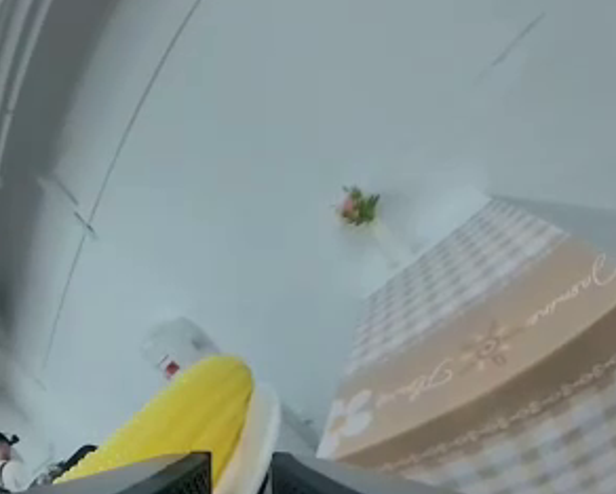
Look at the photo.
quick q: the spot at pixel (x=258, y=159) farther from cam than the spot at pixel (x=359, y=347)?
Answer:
yes
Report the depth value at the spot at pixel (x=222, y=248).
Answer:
roughly 1.315 m
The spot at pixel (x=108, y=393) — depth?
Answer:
roughly 1.963 m
